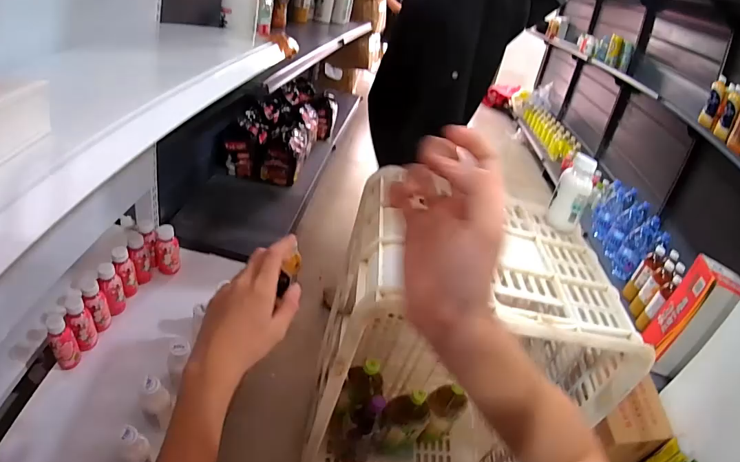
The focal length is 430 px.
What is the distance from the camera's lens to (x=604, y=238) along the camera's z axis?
5.410ft

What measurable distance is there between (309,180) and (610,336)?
3.822 ft

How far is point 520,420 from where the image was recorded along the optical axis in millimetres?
305

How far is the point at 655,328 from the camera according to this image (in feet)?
3.77

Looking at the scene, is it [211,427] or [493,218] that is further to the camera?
[211,427]

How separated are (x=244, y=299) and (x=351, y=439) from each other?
0.57 meters

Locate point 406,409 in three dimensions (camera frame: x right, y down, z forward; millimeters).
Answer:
(80, 351, 788)

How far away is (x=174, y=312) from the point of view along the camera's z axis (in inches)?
32.33

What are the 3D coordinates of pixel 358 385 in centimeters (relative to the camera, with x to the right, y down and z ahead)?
(-1.8, 31.4, 82.5)

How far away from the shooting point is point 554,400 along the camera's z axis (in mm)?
303

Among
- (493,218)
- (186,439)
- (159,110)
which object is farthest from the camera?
(159,110)

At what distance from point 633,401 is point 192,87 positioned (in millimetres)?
1293

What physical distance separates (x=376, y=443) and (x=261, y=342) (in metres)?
0.52

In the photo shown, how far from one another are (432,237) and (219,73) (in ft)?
1.26

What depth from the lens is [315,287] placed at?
1.21m

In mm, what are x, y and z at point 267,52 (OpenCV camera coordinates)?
(-163, -300, 647)

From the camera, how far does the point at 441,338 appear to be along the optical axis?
27.3cm

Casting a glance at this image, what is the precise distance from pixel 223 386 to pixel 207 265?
2.286 ft

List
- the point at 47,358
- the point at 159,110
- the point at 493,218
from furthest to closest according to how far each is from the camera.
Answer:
the point at 47,358 → the point at 159,110 → the point at 493,218

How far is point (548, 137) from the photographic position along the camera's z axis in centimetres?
250.0

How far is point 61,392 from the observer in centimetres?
61.2
